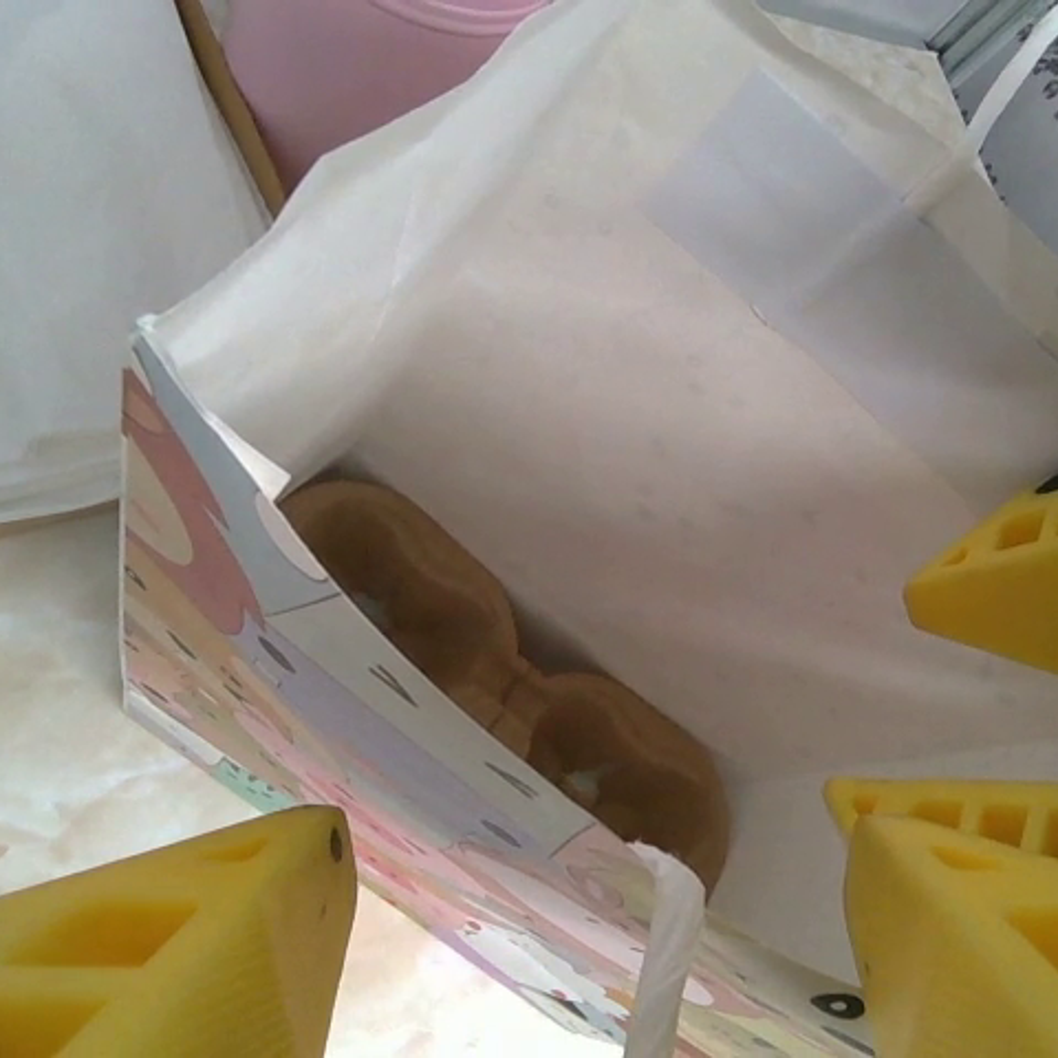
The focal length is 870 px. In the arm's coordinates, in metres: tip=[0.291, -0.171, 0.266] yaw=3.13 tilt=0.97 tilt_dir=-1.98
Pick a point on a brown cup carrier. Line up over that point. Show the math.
Brown cup carrier: pixel (580, 728)
Going straight down, the gripper lands at: (601, 852)
Offset right in the picture ~ 0.116 m, after correcting for the viewing angle (in raw pixels, the point is left of the landing spot)
Offset up in the picture ~ 0.061 m
Picture right, in the arm's axes = (cos(yaw), sin(yaw)) = (cos(3.13), sin(3.13)) = (-1.000, 0.012)
Picture up, in the arm's axes = (-sin(yaw), cos(yaw)) = (-0.012, -1.000)
Move = offset right * picture right + offset up * picture up = 0.116 * (-1.000, 0.012) + 0.061 * (-0.012, -1.000) = (-0.117, -0.060) m
New position = tip + move = (0.291, -0.171) + (-0.117, -0.060) = (0.174, -0.231) m
Distance to move = sqrt((-0.117)**2 + (-0.060)**2) = 0.131 m
Already lined up (within 0.02 m)? 0.131 >= 0.02, so no
